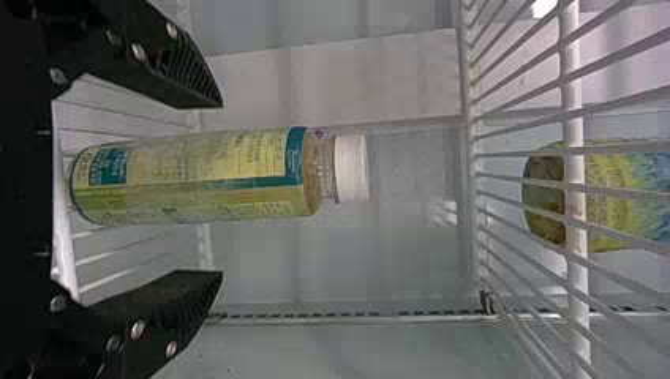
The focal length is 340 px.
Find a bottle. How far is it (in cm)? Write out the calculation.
Pixel: (220, 176)
Edge pixels: (69, 185), (368, 167)
Span in the image = sqrt((368 - 69)^2 + (185 - 167)^2) = 300 px
Physical span ≈ 17.9 cm
Distance from the camera = focal length * physical span / span in the image = 340 * 17.9 / 300 = 20.3 cm
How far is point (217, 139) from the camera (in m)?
0.200
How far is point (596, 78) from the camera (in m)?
0.313
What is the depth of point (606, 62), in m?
0.133
